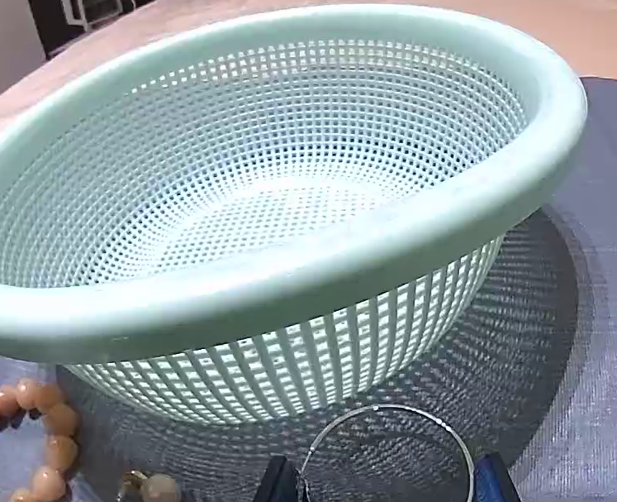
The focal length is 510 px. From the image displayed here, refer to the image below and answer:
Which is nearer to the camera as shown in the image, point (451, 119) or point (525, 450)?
point (525, 450)

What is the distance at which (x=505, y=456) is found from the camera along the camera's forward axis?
0.388 feet

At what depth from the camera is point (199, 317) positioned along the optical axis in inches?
2.88

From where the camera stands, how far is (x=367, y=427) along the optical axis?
13.5cm

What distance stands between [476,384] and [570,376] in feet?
0.095

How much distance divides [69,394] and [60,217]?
0.234 ft

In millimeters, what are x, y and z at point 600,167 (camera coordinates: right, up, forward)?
(137, 45, 213)

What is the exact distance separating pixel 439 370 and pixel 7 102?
0.871m

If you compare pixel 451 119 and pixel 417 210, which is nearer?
pixel 417 210

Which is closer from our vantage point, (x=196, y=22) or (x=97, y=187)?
(x=97, y=187)

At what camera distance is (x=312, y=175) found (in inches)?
9.18

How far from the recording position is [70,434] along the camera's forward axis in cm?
15.4

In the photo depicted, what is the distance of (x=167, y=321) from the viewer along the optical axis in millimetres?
73

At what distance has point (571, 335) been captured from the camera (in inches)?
5.65

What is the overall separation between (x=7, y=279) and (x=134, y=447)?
6.8 cm

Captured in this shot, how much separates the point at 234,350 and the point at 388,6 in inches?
7.01

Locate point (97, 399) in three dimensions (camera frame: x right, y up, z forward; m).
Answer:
(-0.076, -0.049, 0.165)

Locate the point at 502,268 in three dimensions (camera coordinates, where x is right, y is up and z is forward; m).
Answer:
(0.069, -0.005, 0.173)

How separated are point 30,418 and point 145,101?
0.480ft

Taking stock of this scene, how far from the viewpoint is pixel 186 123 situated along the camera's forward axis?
238 millimetres

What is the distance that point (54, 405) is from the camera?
160mm

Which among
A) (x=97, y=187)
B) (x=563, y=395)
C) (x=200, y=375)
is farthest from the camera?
(x=97, y=187)

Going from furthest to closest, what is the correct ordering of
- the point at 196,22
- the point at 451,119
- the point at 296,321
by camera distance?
the point at 196,22 > the point at 451,119 > the point at 296,321
